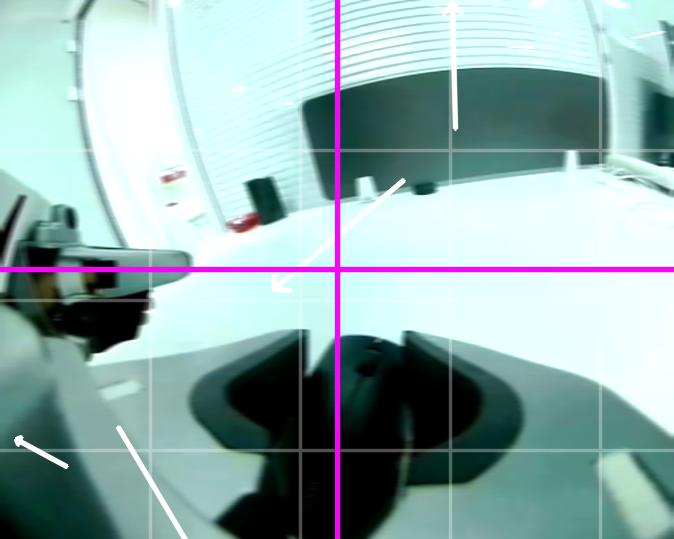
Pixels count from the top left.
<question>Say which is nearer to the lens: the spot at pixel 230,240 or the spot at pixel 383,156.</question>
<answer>spot at pixel 383,156</answer>
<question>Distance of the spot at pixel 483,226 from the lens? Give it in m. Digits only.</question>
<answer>0.235</answer>
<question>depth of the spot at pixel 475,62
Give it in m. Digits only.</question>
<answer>0.244</answer>
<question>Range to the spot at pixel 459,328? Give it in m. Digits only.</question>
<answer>0.142</answer>
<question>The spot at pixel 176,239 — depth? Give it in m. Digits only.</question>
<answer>1.450</answer>
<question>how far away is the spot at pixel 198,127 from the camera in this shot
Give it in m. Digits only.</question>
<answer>0.463</answer>
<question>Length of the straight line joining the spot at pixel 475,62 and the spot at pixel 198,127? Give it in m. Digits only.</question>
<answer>0.760</answer>
